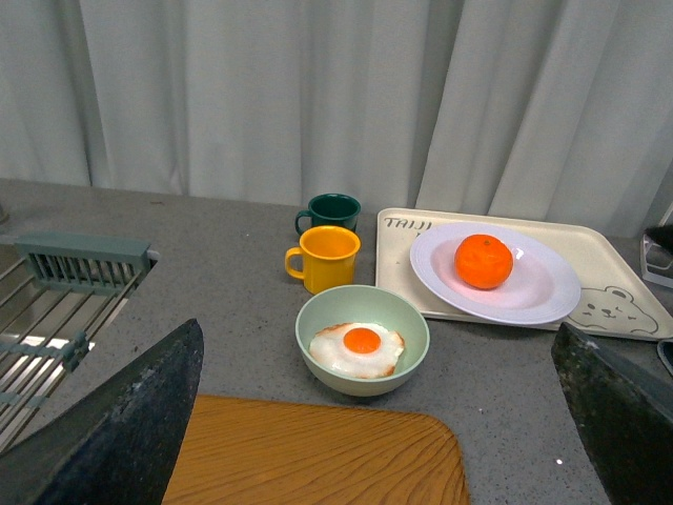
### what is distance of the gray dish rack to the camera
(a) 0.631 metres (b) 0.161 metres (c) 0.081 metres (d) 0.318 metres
a

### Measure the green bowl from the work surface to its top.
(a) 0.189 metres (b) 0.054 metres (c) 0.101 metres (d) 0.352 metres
b

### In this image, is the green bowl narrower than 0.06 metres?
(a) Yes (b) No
b

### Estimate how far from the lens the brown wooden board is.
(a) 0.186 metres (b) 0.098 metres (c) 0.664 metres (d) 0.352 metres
d

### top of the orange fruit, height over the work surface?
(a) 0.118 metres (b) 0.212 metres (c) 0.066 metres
c

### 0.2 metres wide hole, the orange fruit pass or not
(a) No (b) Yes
b

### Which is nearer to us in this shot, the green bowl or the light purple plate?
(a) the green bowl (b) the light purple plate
a

